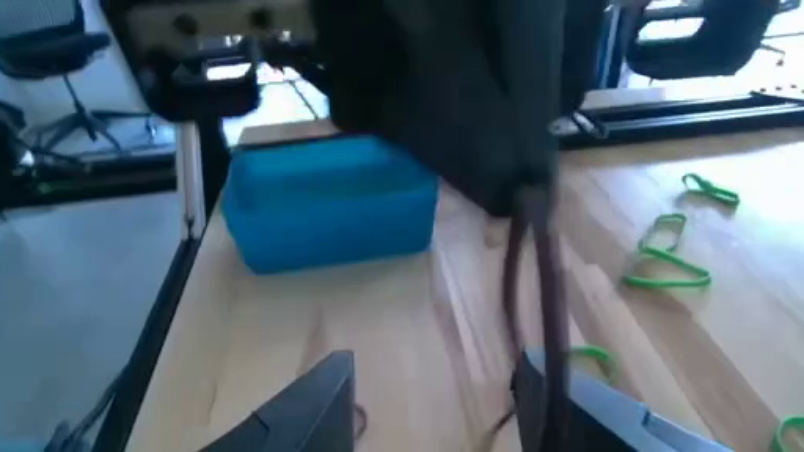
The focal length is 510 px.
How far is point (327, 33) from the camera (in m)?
0.124
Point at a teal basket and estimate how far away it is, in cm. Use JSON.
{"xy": [346, 181], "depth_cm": 52.8}
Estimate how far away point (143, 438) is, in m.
0.326
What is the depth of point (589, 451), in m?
0.073
